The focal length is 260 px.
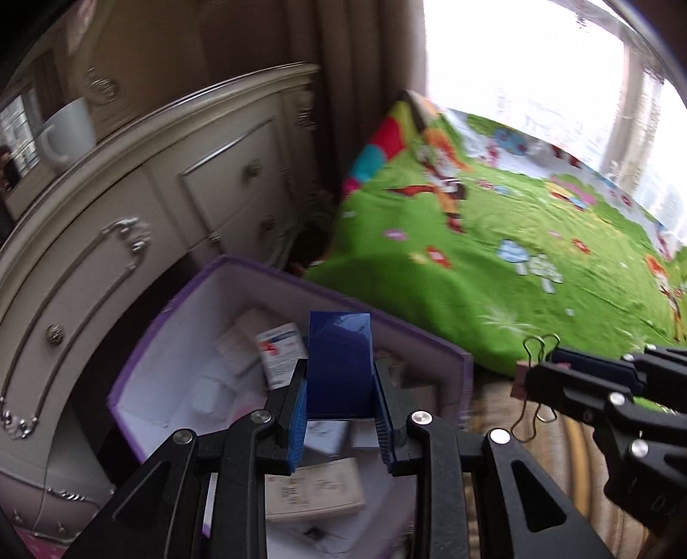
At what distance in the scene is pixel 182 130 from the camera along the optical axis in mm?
222

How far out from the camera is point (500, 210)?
0.338 m

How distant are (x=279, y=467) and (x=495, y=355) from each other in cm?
20.9

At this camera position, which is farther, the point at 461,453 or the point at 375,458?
the point at 375,458

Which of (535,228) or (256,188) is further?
(256,188)

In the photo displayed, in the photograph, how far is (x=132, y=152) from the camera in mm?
182

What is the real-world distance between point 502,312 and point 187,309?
0.352 m

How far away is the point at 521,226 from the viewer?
0.312m

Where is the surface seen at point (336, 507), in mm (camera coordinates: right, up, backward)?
(-2, -185, -179)

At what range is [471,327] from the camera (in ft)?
0.711

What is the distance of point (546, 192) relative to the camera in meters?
0.386

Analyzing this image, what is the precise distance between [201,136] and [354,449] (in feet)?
1.352

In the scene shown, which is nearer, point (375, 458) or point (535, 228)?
point (375, 458)

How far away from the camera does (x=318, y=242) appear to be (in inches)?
26.68

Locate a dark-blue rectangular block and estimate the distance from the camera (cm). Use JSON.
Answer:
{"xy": [339, 366], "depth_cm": 10.8}

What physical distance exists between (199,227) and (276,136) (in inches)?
8.72

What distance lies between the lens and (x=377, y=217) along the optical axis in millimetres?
277

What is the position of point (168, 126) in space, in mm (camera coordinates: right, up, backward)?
(-181, 181, -194)
